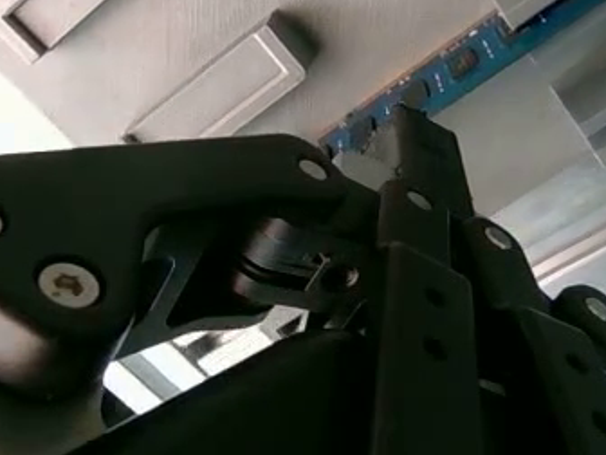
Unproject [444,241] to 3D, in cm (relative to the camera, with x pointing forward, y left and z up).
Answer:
(11.7, -2.3, -0.2)

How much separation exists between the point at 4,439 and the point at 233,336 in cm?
19.4

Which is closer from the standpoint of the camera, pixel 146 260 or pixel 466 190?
pixel 146 260

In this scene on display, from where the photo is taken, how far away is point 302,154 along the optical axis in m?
0.121

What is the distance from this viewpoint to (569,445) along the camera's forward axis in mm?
79

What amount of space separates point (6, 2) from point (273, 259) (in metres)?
0.121

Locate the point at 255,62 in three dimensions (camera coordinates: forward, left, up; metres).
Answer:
(0.190, 0.013, 0.044)

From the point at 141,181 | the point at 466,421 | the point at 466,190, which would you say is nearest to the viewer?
the point at 466,421

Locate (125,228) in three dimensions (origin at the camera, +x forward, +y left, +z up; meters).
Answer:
(0.088, 0.021, 0.000)

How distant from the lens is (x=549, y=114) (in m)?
0.202

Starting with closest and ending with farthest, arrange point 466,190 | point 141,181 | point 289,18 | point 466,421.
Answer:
point 466,421 → point 141,181 → point 466,190 → point 289,18

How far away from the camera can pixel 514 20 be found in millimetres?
165

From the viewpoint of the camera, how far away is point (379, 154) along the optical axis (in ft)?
0.495

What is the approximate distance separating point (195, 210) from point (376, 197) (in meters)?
0.039

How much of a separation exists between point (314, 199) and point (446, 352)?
36 mm

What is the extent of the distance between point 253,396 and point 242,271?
3.7 cm

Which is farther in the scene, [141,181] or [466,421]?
[141,181]

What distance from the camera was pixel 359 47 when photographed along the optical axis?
7.72 inches

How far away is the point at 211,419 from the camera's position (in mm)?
72

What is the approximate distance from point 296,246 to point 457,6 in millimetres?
107

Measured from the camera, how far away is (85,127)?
0.216m

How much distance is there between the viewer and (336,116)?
208 millimetres
